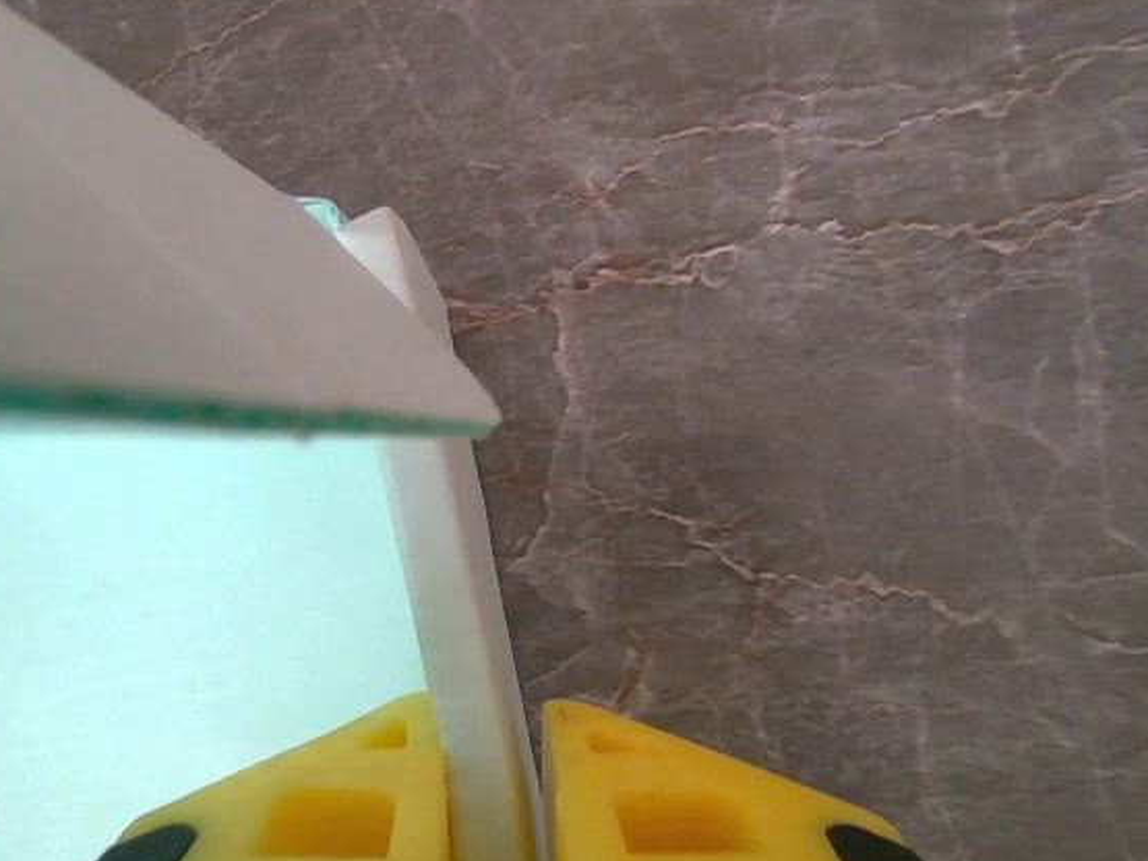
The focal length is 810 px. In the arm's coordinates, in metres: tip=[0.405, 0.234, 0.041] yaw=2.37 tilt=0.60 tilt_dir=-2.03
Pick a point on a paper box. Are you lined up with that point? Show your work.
Paper box: pixel (89, 563)
Going straight down, the gripper lands at: (514, 736)
Error right in the image ≈ -0.073 m
Error up in the image ≈ 0.019 m
Image right, in the arm's axes = (cos(yaw), sin(yaw)) = (cos(2.37), sin(2.37)) = (-0.717, 0.697)
Image up, in the arm's axes = (-sin(yaw), cos(yaw)) = (-0.697, -0.717)
Move = error right * image right + error up * image up = -0.073 * (-0.717, 0.697) + 0.019 * (-0.697, -0.717) = (0.039, -0.065) m
Goal = tip + move = (0.405, 0.234) + (0.039, -0.065) = (0.444, 0.169) m
Length of the move = sqrt(0.039^2 + (-0.065)^2) = 0.076 m
Lined up (within 0.02 m)? 0.076 >= 0.02, so no
